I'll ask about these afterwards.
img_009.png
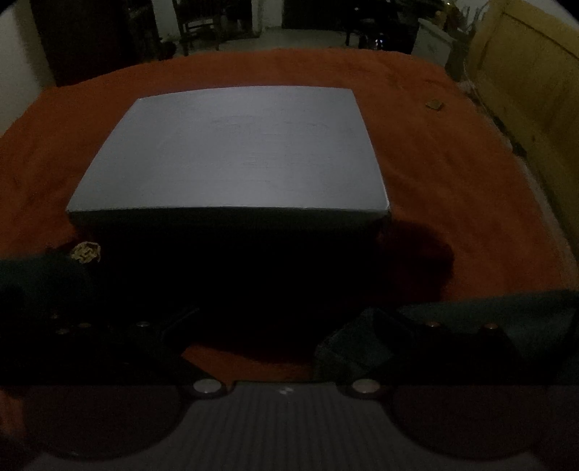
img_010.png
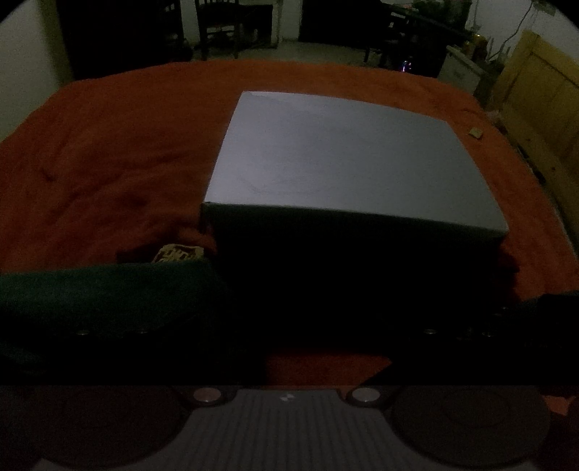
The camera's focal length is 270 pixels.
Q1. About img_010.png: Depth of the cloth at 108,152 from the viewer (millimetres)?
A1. 490 millimeters.

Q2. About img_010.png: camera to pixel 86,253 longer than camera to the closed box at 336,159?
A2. Yes.

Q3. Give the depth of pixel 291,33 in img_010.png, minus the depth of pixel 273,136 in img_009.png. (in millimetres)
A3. 2099 millimeters.

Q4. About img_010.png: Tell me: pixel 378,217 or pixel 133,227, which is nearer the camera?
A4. Pixel 378,217.

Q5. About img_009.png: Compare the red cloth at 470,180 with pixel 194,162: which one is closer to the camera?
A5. Pixel 194,162.

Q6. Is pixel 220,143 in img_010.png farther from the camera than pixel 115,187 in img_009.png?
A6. Yes.

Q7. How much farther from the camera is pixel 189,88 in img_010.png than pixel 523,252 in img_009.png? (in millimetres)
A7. 335 millimeters.

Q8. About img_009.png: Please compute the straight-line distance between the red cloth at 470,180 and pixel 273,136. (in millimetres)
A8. 401 millimeters.

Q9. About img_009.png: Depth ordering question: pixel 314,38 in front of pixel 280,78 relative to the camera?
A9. No.

